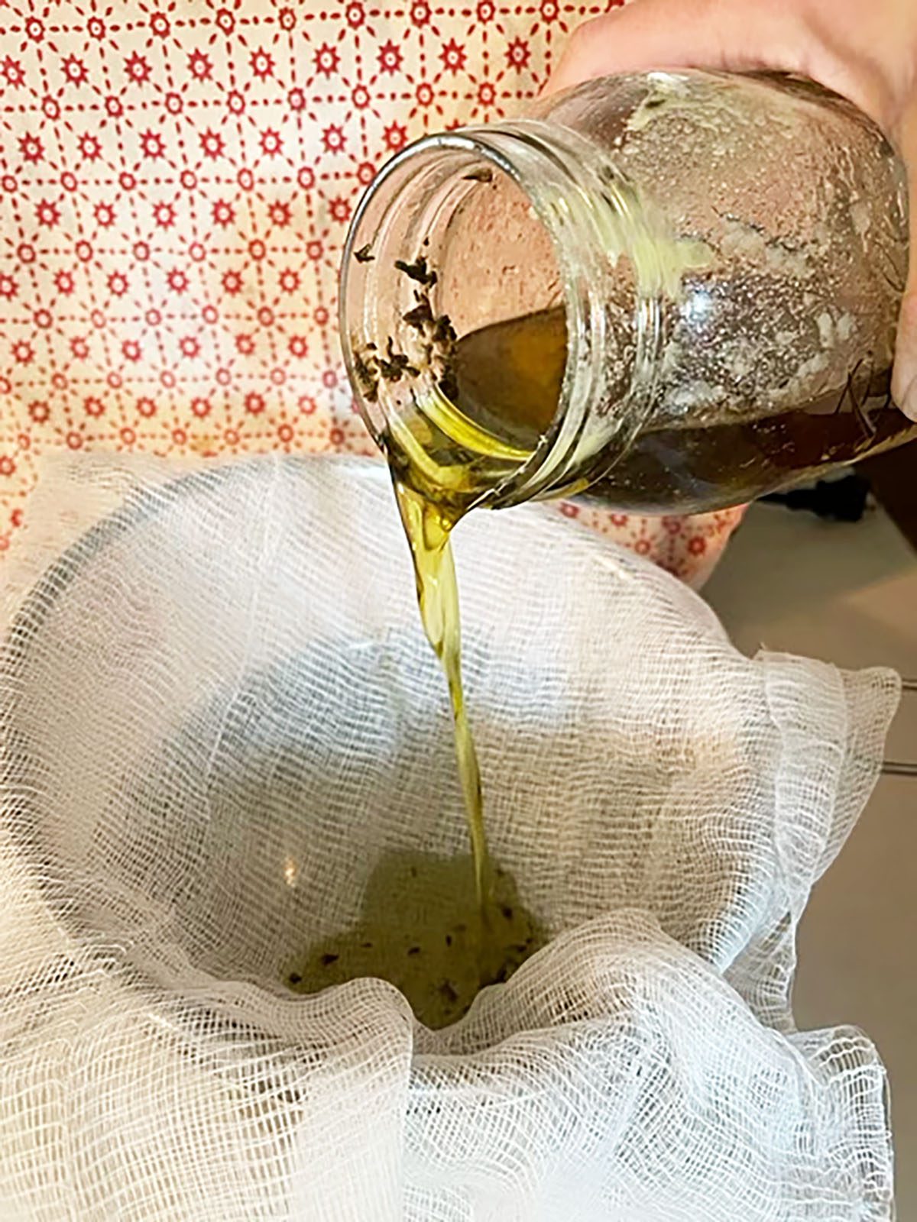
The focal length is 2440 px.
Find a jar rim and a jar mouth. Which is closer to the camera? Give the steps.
Jar rim: pixel (581, 299), depth ≈ 43.9 cm
Jar mouth: pixel (490, 333), depth ≈ 48.6 cm
Compare the depths: 43.9 < 48.6
Answer: jar rim
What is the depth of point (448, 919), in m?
0.602
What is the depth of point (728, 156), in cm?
45.5
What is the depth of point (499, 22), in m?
0.552
